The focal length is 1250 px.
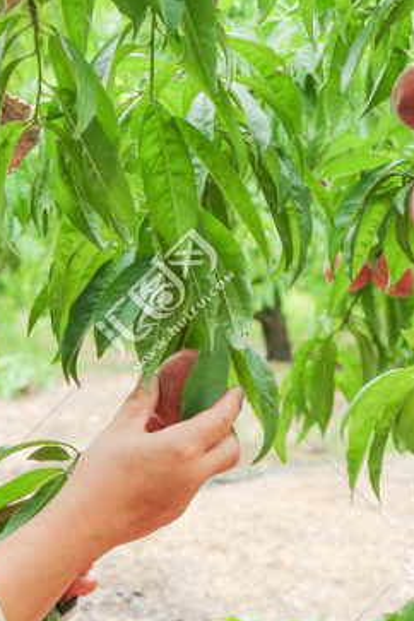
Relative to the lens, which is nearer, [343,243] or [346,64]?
[346,64]

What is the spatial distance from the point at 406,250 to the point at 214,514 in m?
3.08

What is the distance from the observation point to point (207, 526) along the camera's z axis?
403 cm

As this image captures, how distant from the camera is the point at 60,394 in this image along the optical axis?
5.75 meters

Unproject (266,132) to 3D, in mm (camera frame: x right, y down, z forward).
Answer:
(46, -139, 981)

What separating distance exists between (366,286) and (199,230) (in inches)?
29.7

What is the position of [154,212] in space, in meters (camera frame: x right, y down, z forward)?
(-0.04, -0.07, 0.88)

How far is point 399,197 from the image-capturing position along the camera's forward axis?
117 cm

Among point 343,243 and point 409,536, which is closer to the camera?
point 343,243

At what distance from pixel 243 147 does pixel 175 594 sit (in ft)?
8.30

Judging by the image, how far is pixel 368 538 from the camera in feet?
13.1

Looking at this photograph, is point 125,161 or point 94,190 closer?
point 94,190

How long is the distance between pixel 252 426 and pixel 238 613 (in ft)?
9.01

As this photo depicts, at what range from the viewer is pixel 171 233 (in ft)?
2.86

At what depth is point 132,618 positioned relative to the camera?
317 cm

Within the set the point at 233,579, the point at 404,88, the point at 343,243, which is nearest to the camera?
the point at 404,88

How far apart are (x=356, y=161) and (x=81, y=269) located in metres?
0.42

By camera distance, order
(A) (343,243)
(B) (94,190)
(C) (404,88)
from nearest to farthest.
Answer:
(B) (94,190), (C) (404,88), (A) (343,243)

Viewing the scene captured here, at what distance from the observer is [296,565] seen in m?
3.68

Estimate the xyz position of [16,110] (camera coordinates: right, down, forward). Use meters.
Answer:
(-0.20, -0.21, 1.33)

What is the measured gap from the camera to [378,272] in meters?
1.48

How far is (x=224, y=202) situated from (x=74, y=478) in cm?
26

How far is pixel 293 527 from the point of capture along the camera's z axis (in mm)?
4050
